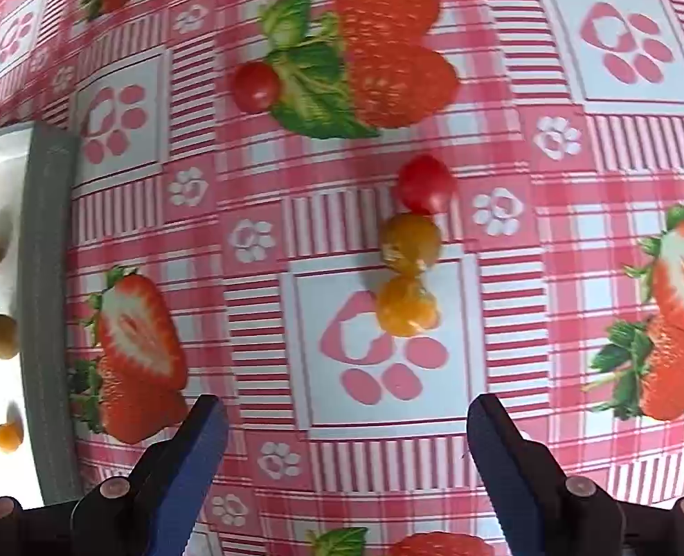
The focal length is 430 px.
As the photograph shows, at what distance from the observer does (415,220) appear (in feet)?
0.464

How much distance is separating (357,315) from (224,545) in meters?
0.136

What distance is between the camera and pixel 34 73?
8.12 inches

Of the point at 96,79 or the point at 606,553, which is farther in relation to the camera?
the point at 96,79

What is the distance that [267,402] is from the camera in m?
0.170

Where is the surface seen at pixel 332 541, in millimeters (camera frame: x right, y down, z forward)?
(-4, 118, 164)

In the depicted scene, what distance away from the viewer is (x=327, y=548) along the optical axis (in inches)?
6.48

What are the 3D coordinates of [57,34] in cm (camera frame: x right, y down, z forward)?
(-19.0, -16.6, 20.3)

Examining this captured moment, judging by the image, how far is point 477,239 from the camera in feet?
0.503

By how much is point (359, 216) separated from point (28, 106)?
9.24 inches

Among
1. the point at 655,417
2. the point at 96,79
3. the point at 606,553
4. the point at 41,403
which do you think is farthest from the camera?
the point at 96,79

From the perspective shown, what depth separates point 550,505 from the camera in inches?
2.57

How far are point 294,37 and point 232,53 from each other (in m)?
0.030

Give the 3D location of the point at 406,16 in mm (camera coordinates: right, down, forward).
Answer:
(28, -113, 158)

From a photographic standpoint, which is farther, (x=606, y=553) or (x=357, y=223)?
(x=357, y=223)

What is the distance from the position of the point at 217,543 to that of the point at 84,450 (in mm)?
92

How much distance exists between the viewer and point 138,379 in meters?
0.184

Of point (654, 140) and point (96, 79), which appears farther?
point (96, 79)

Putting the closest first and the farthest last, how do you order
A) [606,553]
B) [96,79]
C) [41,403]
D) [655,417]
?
[606,553] < [655,417] < [41,403] < [96,79]

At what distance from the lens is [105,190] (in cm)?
18.8

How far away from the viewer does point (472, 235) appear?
0.154 m

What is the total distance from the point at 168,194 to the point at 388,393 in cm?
12.9

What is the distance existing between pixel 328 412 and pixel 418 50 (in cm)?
15.4
